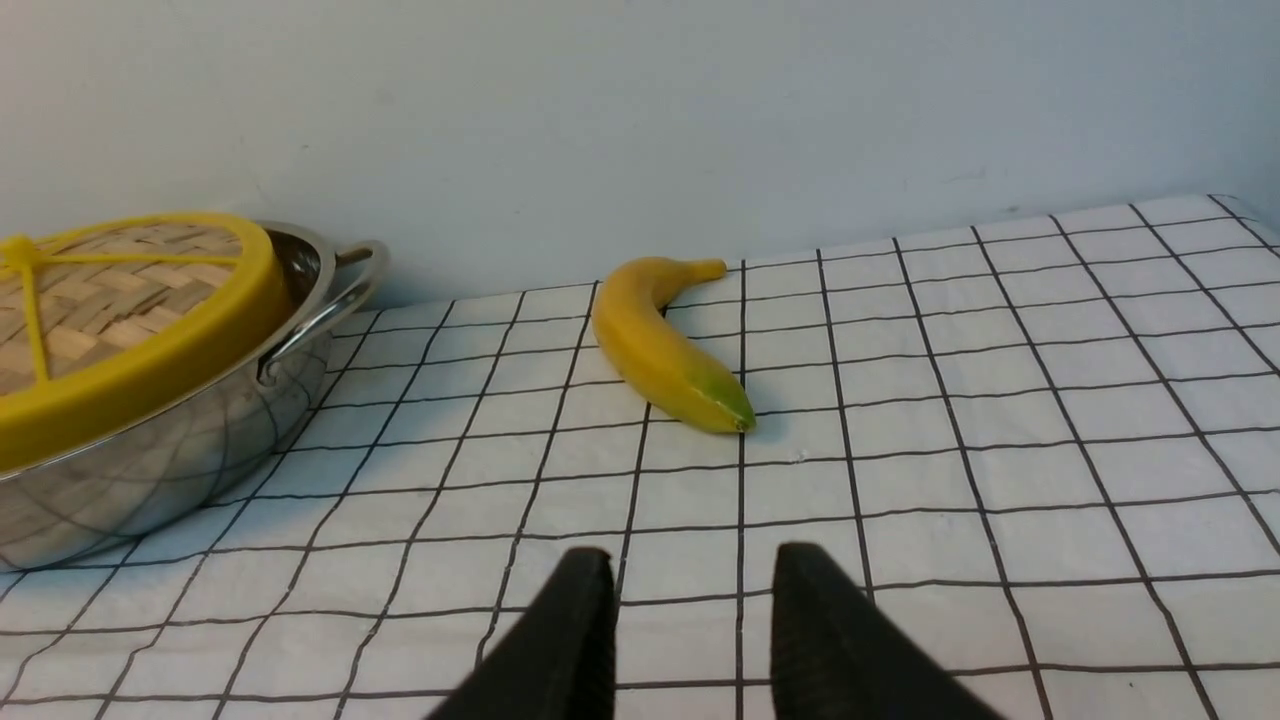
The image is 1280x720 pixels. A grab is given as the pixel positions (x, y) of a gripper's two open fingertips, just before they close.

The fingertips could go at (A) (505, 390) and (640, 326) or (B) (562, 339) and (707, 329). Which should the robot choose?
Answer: B

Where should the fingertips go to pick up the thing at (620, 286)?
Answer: [[577, 396], [701, 324]]

